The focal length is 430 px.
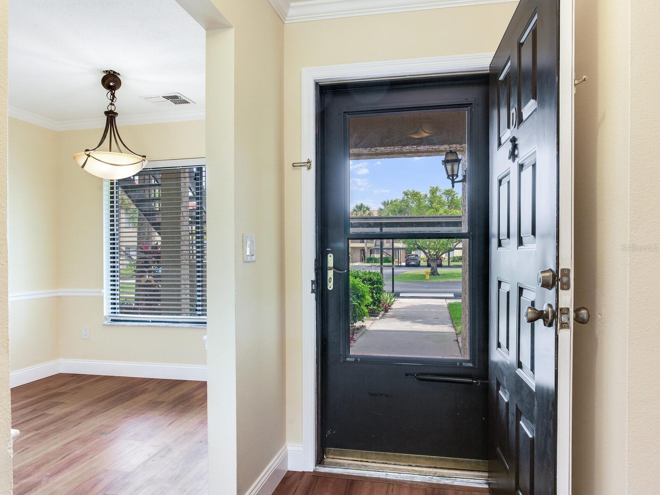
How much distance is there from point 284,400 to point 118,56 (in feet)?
8.02

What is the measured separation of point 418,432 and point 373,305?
0.71 meters

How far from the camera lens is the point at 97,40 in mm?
2596

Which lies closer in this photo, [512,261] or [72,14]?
[512,261]

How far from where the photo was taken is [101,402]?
3420mm

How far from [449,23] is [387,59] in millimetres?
344

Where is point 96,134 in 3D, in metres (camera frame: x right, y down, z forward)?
(-2.28, -1.10, 4.15)

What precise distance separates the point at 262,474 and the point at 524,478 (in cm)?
111

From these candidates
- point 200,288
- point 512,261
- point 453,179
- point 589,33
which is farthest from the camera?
point 200,288

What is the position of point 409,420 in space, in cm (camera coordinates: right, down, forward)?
(43, 93, 229)

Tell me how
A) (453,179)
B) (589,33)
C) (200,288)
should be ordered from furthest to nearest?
(200,288) → (453,179) → (589,33)

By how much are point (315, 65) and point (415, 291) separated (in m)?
1.32

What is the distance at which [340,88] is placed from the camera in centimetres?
236

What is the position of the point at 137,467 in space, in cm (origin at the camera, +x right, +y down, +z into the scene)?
(-107, 123, 238)

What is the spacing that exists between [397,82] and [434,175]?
53 centimetres

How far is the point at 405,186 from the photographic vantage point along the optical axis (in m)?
2.30

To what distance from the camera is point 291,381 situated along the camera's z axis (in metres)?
2.30

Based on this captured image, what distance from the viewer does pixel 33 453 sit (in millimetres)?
2557

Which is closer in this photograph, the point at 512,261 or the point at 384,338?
the point at 512,261

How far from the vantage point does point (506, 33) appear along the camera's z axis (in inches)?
68.7

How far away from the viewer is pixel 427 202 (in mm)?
2287

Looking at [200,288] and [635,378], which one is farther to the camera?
[200,288]

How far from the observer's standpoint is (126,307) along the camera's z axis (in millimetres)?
4117
